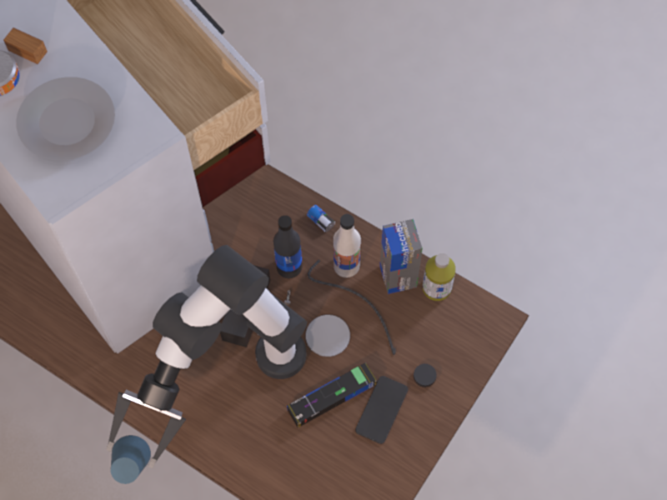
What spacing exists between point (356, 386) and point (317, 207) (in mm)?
449

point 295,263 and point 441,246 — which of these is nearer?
point 295,263

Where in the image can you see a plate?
(65, 118)

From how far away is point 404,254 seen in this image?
2.417m

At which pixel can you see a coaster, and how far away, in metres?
[328, 336], 2.543 metres

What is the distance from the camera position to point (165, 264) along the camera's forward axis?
2360mm

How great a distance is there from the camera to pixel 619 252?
11.500ft

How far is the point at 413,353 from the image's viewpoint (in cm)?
252.8

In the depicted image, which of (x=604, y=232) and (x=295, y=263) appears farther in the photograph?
(x=604, y=232)

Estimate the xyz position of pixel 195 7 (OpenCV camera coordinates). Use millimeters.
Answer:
(-265, -465, 2174)

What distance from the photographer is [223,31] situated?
223.2 centimetres

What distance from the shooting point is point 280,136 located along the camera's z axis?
145.39 inches

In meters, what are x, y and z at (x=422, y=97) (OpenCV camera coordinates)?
(0.295, -0.505, 3.754)

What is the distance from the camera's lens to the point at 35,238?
245.1cm

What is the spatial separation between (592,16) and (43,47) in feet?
7.664

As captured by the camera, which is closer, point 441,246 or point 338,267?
point 338,267

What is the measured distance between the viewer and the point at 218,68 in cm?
222.4

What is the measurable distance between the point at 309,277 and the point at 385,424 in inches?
15.27

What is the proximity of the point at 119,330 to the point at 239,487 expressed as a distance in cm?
42.6
